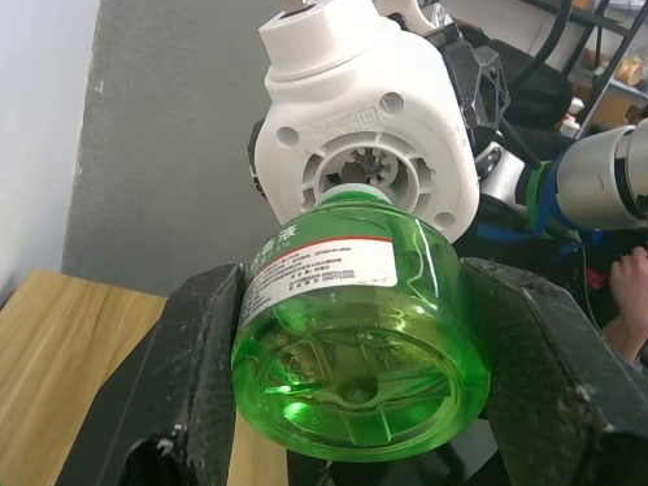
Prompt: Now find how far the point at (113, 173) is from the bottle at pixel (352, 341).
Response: 71.9 cm

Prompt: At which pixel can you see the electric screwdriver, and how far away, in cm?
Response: This photo doesn't show any electric screwdriver.

